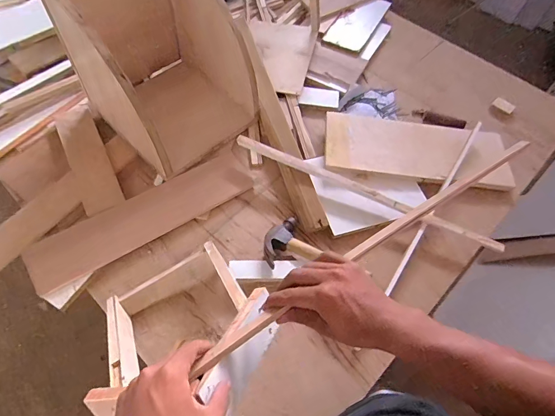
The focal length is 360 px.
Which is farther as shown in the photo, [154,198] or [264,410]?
[154,198]

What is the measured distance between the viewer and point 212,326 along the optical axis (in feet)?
2.21

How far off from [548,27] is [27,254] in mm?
2147

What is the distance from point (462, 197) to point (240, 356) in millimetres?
672

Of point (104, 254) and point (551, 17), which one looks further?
point (551, 17)

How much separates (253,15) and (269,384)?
1.03m

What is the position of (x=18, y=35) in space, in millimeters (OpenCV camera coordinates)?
(-709, -473, 983)

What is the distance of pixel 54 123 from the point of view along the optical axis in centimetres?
87.1

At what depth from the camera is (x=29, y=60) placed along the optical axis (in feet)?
3.16

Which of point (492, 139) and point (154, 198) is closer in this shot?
point (154, 198)

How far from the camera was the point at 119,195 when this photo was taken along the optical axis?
791 mm

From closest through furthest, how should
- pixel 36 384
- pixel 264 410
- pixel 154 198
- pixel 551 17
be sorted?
1. pixel 264 410
2. pixel 154 198
3. pixel 36 384
4. pixel 551 17

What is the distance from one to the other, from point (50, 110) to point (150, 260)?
0.53m

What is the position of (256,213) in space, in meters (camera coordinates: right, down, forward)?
(-0.047, 0.012, 0.806)

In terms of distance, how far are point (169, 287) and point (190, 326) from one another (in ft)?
0.27

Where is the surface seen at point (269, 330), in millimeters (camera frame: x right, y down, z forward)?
(-11, 170, 498)

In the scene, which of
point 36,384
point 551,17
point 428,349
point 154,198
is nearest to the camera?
point 428,349

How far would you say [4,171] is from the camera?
830 mm

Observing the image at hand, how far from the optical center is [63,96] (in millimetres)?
947

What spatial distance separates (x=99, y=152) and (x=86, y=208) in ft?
0.47

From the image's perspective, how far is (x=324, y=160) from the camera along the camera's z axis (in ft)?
2.76

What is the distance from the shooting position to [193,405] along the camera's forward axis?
1.109 feet

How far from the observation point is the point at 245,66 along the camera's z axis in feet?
2.67
